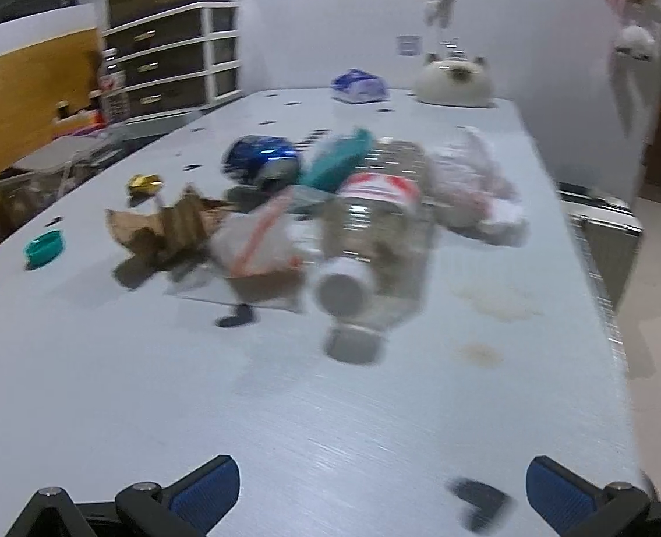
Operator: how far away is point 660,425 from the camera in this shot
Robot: That's 0.964 m.
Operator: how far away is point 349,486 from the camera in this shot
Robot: That's 0.178 m.
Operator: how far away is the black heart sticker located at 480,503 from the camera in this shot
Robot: That's 0.162 m.
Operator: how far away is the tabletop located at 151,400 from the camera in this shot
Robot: That's 0.232 m.
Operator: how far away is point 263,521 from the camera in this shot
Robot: That's 0.165 m.
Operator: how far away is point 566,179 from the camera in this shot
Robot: That's 1.079 m.
